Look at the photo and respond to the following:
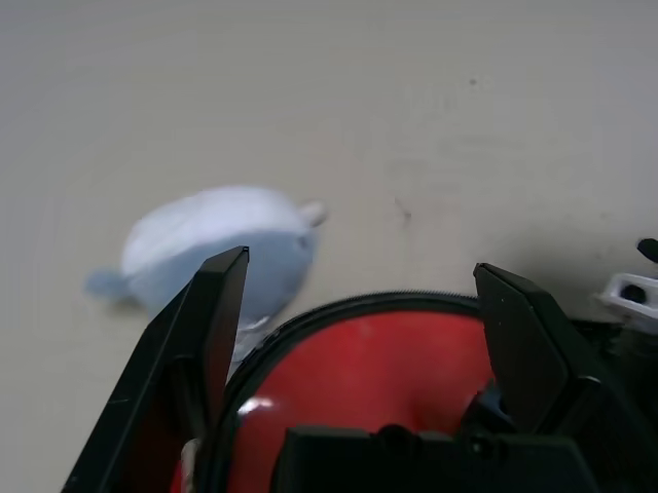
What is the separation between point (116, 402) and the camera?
0.220ft

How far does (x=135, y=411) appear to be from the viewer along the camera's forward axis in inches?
2.58

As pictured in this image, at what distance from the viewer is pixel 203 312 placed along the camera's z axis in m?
0.087
